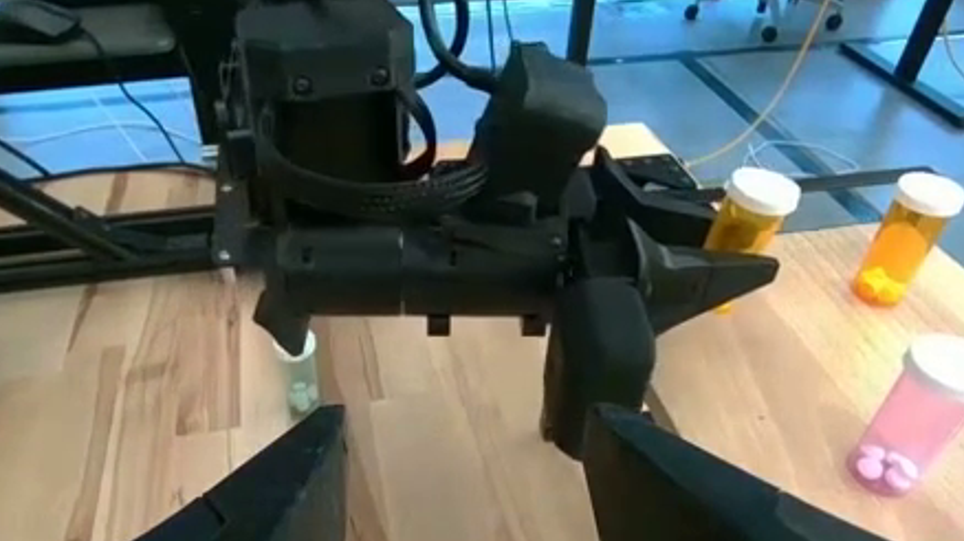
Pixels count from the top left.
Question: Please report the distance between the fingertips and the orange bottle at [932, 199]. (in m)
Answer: 0.31 m

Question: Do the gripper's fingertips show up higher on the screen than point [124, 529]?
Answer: yes

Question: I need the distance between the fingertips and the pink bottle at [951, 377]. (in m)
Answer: 0.21 m

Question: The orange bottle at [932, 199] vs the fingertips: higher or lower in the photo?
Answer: higher

